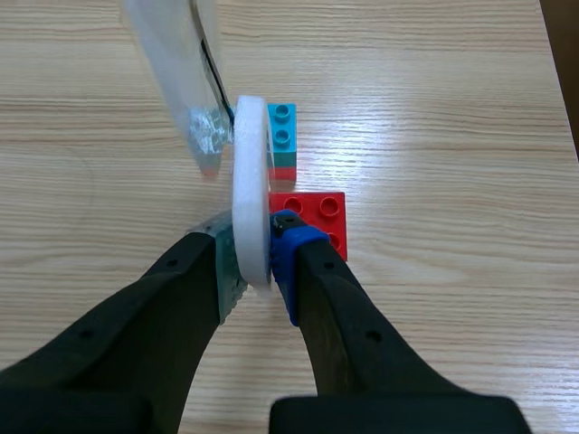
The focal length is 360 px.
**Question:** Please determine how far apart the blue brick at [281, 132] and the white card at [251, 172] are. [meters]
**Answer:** 0.115

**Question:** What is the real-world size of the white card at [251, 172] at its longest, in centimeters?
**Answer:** 5.5

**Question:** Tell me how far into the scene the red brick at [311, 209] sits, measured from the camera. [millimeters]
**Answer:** 162

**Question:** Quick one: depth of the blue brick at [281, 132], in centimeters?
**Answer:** 20.3

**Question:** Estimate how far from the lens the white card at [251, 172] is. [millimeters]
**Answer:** 95

